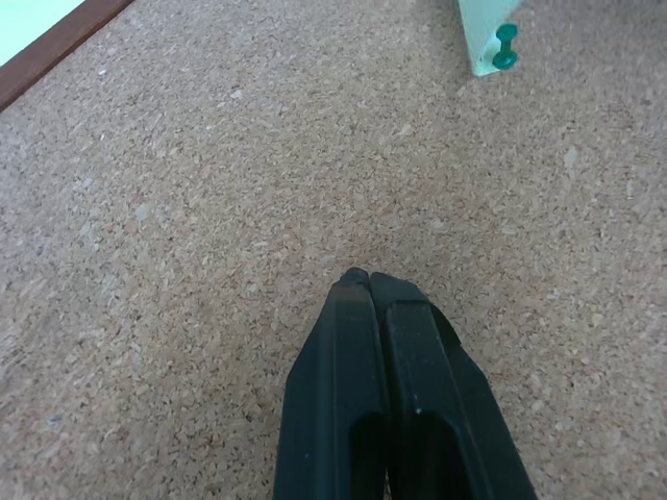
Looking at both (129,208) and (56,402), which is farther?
(129,208)

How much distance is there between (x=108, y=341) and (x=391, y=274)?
7.5 cm

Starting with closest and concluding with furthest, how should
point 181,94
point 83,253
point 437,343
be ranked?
point 437,343, point 83,253, point 181,94

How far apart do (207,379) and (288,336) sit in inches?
0.85

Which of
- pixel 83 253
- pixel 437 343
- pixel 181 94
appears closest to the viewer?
pixel 437 343

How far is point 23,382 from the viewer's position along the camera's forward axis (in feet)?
0.335

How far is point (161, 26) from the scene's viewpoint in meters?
0.167

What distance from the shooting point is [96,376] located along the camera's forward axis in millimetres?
101

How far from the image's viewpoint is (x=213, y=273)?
112 millimetres

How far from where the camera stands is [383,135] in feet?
0.426

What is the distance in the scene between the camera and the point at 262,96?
0.469ft

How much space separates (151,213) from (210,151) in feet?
0.090

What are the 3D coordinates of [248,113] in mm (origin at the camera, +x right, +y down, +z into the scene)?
(-29, -48, 140)

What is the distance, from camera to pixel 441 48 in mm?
147

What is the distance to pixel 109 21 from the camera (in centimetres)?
17.2

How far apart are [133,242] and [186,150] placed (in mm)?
35

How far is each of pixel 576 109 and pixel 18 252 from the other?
0.177 meters

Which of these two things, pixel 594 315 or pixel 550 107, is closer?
pixel 594 315

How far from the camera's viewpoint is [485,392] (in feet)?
0.203

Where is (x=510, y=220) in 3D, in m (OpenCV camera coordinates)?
(0.048, -0.009, 0.113)

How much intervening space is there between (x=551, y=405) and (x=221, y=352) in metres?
0.078

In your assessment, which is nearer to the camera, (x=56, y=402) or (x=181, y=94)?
(x=56, y=402)

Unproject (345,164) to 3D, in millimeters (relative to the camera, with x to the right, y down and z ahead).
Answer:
(3, -27, 126)
